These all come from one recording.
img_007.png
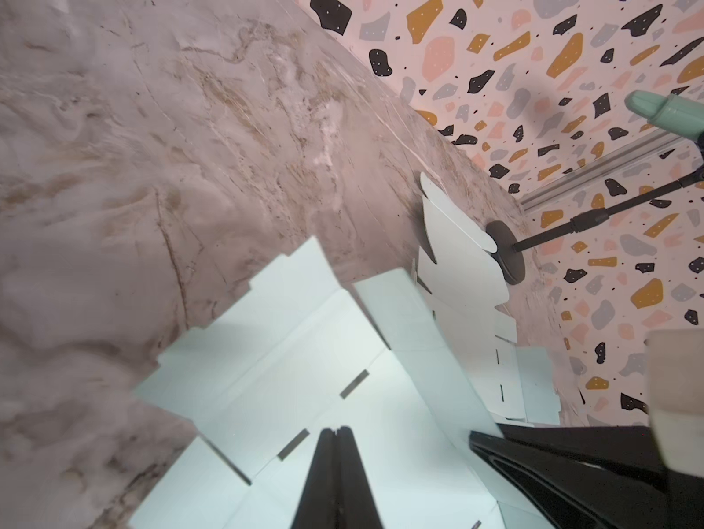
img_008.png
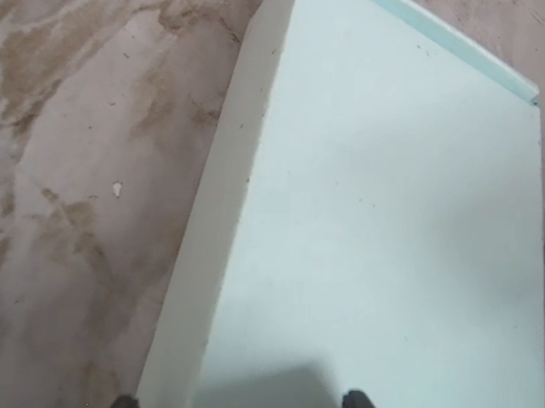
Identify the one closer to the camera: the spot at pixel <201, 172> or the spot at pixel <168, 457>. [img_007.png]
The spot at pixel <168, 457>.
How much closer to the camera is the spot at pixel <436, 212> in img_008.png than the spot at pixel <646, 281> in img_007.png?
52.3 centimeters.
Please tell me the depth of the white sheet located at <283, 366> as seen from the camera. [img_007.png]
15.3 centimeters.
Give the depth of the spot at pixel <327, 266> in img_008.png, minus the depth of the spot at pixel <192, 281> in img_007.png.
-6.3 centimeters.
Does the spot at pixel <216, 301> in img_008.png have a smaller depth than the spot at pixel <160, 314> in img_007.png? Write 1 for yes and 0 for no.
1
